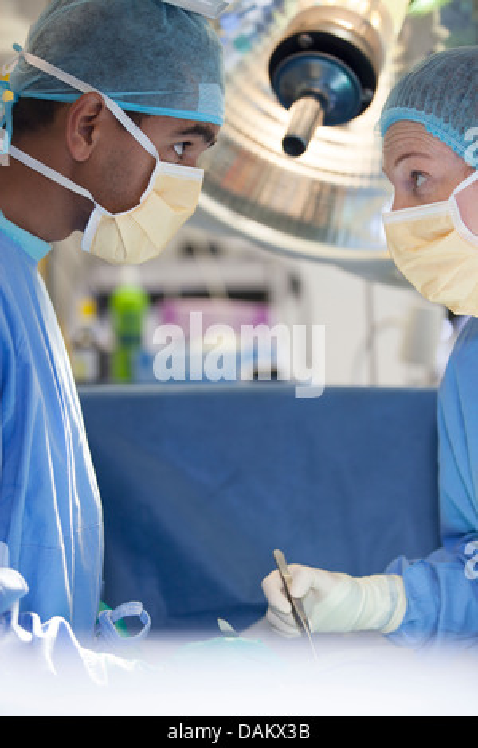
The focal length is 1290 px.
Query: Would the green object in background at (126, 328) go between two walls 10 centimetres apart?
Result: Yes
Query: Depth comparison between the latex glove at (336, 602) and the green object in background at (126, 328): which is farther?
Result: The green object in background
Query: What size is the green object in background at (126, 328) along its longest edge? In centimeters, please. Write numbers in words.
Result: Twenty-two centimetres
